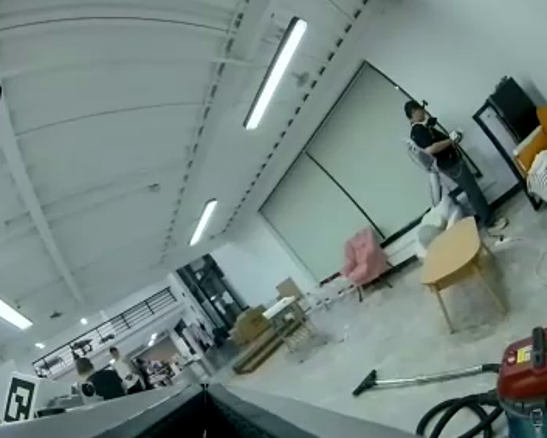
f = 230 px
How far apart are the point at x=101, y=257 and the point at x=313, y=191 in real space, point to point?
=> 3.80m
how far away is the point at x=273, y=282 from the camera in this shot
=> 5.56m
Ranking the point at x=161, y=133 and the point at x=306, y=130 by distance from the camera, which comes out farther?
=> the point at x=306, y=130
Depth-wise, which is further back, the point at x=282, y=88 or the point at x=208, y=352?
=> the point at x=208, y=352
